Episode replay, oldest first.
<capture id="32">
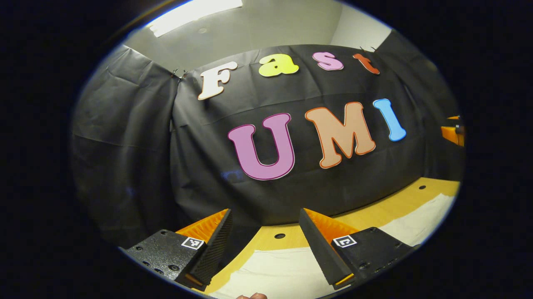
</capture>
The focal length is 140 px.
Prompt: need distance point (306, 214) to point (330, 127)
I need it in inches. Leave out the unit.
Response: 20.3

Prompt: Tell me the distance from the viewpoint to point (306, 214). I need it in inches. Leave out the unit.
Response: 4.7

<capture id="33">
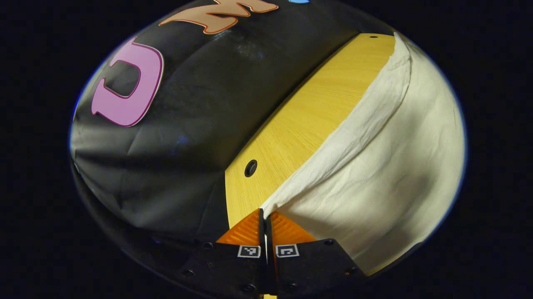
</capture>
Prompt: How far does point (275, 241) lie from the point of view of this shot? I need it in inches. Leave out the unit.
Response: 2.9

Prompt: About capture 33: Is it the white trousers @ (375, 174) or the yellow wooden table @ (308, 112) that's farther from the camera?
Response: yellow wooden table

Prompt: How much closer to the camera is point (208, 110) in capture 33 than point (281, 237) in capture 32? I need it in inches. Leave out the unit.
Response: 7.2

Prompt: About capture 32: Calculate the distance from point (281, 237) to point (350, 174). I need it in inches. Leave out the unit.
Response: 18.3

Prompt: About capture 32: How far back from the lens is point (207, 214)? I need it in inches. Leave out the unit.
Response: 23.5

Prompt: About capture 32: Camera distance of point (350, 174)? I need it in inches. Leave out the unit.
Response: 20.7

